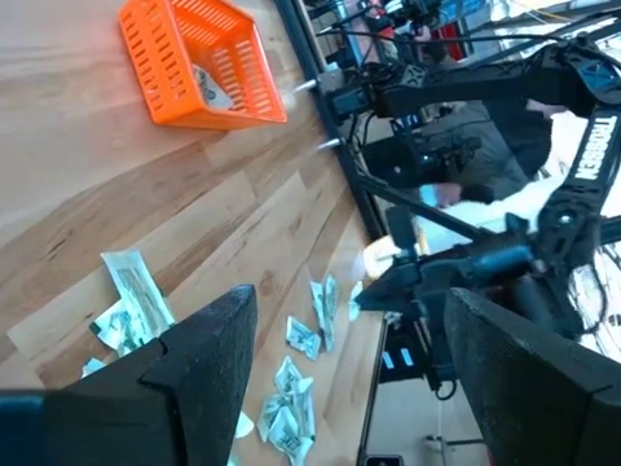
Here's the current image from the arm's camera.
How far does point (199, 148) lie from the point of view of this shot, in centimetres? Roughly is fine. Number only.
38

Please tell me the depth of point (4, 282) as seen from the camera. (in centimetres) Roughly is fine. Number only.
20

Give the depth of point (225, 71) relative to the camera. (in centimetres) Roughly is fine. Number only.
44

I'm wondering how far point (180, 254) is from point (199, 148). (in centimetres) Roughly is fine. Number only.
11

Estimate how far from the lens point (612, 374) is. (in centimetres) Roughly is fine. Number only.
6

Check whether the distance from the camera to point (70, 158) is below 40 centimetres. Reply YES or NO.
YES

